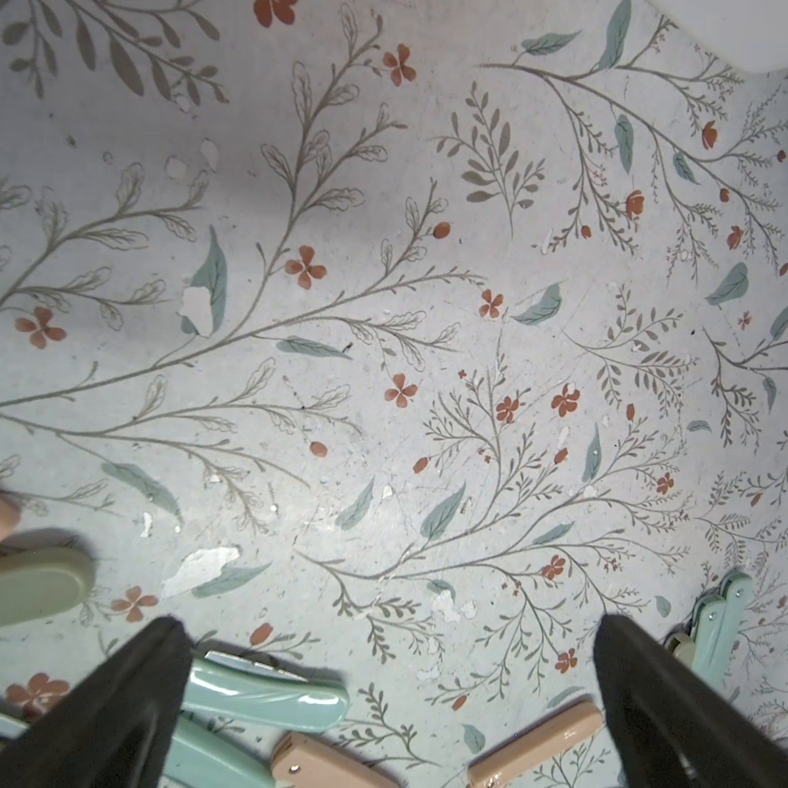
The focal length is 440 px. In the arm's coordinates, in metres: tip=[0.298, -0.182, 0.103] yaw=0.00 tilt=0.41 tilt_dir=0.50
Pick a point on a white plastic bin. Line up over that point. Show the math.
White plastic bin: at (763, 34)
Going straight down, the gripper lands at: (317, 456)
Error right in the picture: about 0.179 m
Error up in the picture: about 0.154 m
Picture right, in the arm's axes = (cos(yaw), sin(yaw)) = (cos(0.00), sin(0.00)) = (1.000, 0.000)
Picture up, in the arm's axes = (-sin(yaw), cos(yaw)) = (0.000, 1.000)
Move = error right * picture right + error up * picture up = 0.179 * (1.000, 0.000) + 0.154 * (0.000, 1.000) = (0.179, 0.154) m
Target = tip + move = (0.298, -0.182) + (0.179, 0.154) = (0.477, -0.028) m
Length of the move = sqrt(0.179^2 + 0.154^2) = 0.236 m
Lined up to begin with (within 0.02 m)? 0.236 >= 0.02, so no
